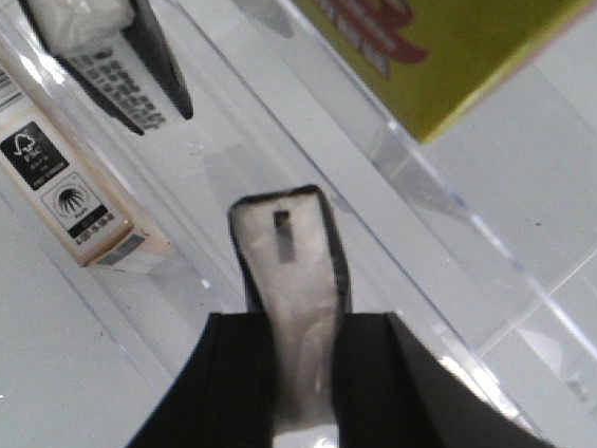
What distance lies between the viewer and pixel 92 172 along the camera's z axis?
0.182m

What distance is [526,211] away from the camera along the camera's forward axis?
0.923 ft

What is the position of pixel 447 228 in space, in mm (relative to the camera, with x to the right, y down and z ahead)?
(79, 2, 277)

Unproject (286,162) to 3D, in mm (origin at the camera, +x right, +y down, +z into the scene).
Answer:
(-6, -33, 276)

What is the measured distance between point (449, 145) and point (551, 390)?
0.447 feet

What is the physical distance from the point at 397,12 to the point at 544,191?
0.729ft

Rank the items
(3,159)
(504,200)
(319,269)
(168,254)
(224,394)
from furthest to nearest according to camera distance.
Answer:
(504,200) > (168,254) > (3,159) > (319,269) > (224,394)

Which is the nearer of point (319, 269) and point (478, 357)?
point (319, 269)

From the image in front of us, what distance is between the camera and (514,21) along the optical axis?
7.2cm

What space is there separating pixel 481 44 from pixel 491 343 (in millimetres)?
221

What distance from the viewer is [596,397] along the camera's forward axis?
27.1 cm

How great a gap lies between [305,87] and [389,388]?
0.716ft

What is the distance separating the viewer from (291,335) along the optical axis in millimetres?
106

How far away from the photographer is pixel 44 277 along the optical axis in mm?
262

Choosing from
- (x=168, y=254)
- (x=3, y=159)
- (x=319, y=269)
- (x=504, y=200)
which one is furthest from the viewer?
(x=504, y=200)

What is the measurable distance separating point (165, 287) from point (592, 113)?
0.820 feet

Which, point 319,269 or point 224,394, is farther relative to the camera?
point 319,269

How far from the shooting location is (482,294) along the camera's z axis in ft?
0.900

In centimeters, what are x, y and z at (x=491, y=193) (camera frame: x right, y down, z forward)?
(10.4, -1.6, 28.1)

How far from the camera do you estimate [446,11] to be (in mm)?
83

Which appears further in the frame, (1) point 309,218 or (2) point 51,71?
(2) point 51,71

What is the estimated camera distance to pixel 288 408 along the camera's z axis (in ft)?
0.343

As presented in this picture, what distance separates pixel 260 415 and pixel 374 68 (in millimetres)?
78
